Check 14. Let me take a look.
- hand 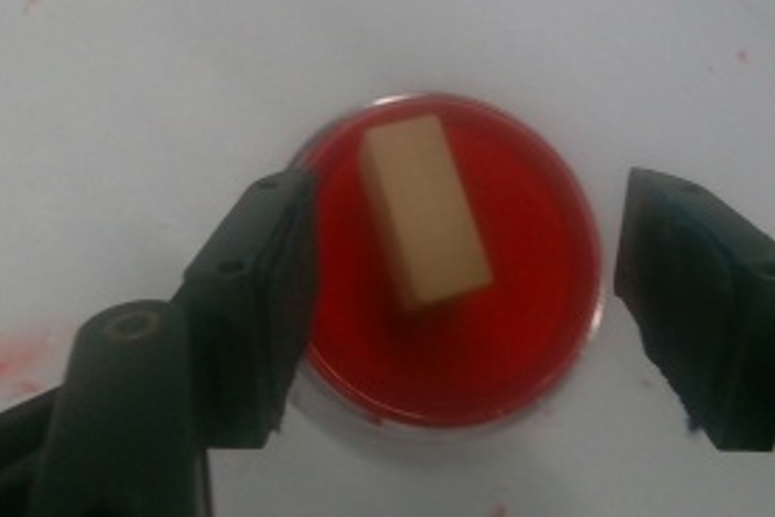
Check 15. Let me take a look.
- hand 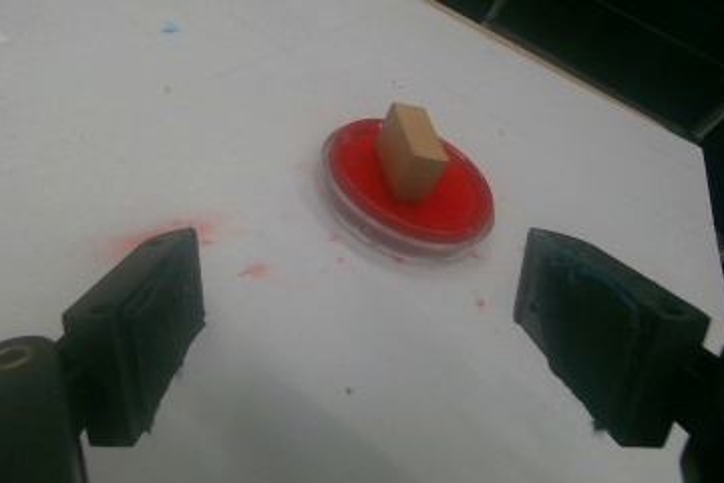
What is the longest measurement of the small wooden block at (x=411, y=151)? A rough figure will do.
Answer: 4 cm
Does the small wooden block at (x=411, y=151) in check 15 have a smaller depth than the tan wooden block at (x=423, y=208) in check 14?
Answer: no
